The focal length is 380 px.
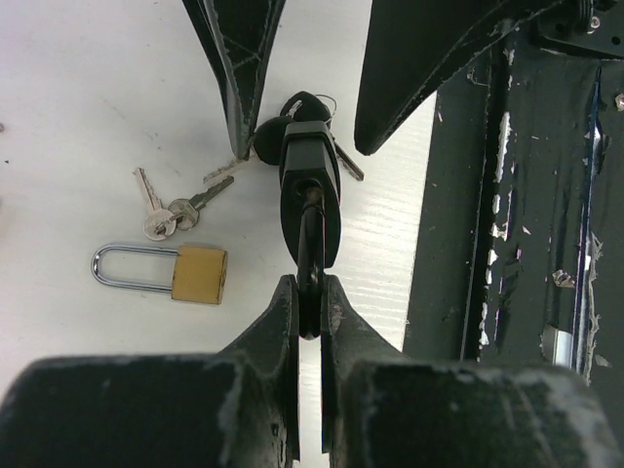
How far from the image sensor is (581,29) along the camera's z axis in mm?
249

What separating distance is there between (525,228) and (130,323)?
241mm

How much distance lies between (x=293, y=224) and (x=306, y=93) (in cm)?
10.3

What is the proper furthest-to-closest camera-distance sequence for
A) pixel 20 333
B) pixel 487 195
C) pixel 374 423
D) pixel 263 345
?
pixel 487 195
pixel 20 333
pixel 263 345
pixel 374 423

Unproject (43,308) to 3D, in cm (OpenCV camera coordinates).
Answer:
(-15.0, 4.1, 20.6)

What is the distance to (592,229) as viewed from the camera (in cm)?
23.7

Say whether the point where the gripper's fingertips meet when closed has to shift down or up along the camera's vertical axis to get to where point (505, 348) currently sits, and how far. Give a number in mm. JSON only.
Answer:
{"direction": "down", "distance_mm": 50}

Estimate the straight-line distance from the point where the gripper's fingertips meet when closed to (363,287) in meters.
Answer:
0.082

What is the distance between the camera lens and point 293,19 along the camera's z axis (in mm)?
241

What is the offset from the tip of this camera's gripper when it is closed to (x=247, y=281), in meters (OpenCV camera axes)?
(-0.038, 0.008, 0.069)

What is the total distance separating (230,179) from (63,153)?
97mm

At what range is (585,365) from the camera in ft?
0.739

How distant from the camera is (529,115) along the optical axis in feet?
0.807

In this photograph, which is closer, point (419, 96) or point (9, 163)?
point (419, 96)

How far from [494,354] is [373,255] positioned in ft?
0.305

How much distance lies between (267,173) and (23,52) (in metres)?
0.160

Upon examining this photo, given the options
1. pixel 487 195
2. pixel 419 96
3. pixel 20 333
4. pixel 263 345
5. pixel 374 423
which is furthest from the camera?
pixel 487 195

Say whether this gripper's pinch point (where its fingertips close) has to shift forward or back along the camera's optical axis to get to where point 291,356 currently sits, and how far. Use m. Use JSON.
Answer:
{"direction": "back", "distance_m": 0.060}

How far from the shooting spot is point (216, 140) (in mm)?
227

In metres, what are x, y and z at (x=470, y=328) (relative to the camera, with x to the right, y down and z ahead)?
(0.094, 0.059, 0.235)

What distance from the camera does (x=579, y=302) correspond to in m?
0.231

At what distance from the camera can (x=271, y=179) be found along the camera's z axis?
227mm

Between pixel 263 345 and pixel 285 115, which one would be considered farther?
pixel 285 115

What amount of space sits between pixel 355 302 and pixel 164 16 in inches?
8.31

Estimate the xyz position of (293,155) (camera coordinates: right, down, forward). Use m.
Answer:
(-0.010, -0.032, 0.157)

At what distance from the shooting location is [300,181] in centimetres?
14.9
